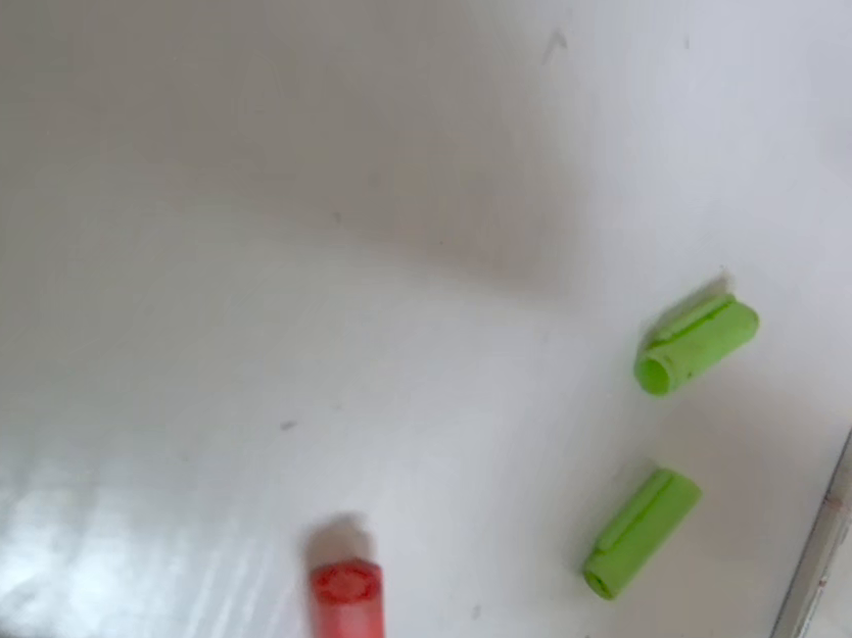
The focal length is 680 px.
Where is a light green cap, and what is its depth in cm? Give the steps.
Location: (640, 527)
Endpoints: (590, 587), (684, 476)
Size in pixels = sqrt((684 - 590)**2 + (587 - 476)**2) = 145 px
True size ~ 4.0 cm
Depth = focal length * true size / size in pixels = 680 * 4.0 / 145 = 18.8 cm
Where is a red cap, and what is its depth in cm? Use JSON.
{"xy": [347, 587], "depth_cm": 11.2}
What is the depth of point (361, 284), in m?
0.100
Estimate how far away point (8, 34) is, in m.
0.063
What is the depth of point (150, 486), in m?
0.088
